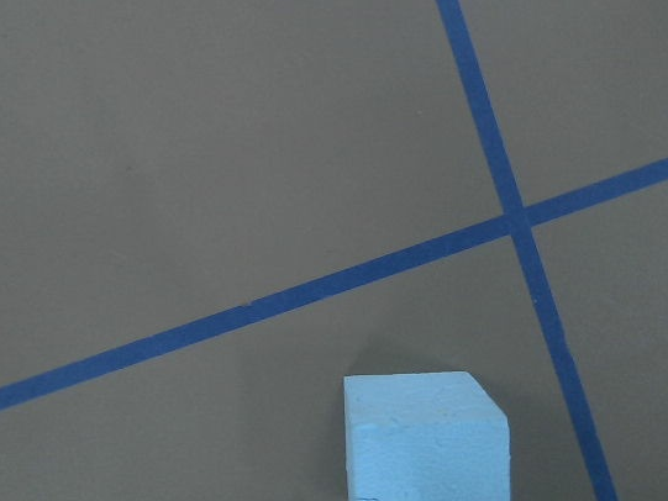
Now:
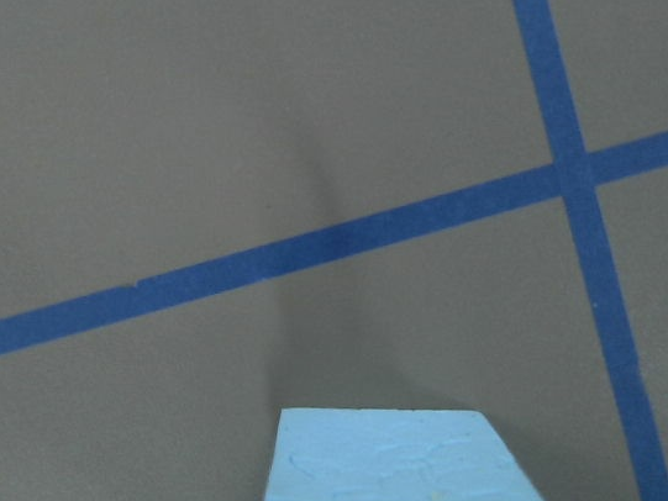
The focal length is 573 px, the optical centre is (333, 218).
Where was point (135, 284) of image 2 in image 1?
[249, 304]
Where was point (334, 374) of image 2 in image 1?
[375, 353]
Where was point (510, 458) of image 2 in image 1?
[483, 393]
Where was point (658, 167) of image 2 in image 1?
[569, 213]
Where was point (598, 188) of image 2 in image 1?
[533, 228]
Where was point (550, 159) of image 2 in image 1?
[501, 212]
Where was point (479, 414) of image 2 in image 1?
[466, 372]
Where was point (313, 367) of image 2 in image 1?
[361, 349]
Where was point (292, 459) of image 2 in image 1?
[358, 400]
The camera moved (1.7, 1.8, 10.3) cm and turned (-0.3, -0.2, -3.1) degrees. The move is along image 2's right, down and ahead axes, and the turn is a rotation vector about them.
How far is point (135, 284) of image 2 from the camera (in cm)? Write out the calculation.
Match in image 1: (249, 304)
Lens distortion: small
With the camera's turn undone = (249, 304) rotated by (0.3, 0.2, 3.1) degrees = (247, 296)
Disparity in x = 247 - 135 = 112 px
Pixels from centre = 247 - 333 = -86 px
Depth = (focal length * move right - pixels from centre * move ahead) / disparity = (573 * 1.7 - (-86) * 10.3) / 112 = (974.1 - (-885.8)) / 112 = 1859.9 / 112 = 16.6 cm
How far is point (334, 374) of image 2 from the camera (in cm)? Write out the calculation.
Match in image 1: (375, 353)
Lens distortion: small
With the camera's turn undone = (375, 353) rotated by (0.3, 0.2, 3.1) degrees = (370, 352)
Disparity in x = 370 - 334 = 36 px
Pixels from centre = 370 - 333 = 37 px
Depth = (focal length * move right - pixels from centre * move ahead) / disparity = (573 * 1.7 - 37 * 10.3) / 36 = (974.1 - 381.1) / 36 = 593 / 36 = 16.5 cm
